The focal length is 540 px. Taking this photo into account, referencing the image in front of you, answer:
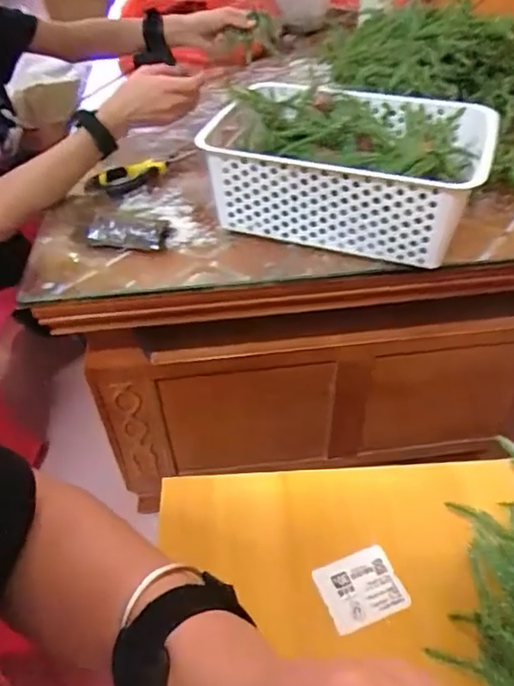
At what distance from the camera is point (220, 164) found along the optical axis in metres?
0.609

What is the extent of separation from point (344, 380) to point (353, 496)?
1.305 feet

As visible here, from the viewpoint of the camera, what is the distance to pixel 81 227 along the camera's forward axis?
26.36 inches

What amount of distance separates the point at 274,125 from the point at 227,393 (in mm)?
366

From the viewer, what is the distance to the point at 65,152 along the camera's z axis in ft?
2.481

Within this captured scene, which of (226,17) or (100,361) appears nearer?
(100,361)

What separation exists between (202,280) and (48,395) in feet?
2.851

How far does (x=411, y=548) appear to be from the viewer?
16.94 inches

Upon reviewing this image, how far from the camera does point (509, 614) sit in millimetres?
335

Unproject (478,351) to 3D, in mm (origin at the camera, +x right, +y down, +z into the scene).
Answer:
(322, 13, 793)

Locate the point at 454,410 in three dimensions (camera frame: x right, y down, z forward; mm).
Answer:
(315, 108, 871)

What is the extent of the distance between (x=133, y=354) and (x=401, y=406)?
431 mm

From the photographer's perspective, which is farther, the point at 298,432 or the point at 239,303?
the point at 298,432

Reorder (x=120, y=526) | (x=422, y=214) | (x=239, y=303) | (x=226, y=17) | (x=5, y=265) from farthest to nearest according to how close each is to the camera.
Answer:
(x=5, y=265), (x=226, y=17), (x=239, y=303), (x=422, y=214), (x=120, y=526)

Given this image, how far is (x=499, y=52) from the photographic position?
2.820 feet

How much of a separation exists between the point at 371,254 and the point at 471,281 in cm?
13.5

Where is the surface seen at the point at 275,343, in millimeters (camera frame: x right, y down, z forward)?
(25, 1, 738)

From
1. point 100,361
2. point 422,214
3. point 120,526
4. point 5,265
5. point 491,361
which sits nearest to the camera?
point 120,526

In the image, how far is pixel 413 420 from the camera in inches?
34.94

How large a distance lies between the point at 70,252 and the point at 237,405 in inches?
12.51

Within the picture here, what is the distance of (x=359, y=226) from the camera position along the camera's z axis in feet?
1.983

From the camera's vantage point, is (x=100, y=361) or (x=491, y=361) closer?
(x=100, y=361)

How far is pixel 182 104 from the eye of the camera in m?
0.753
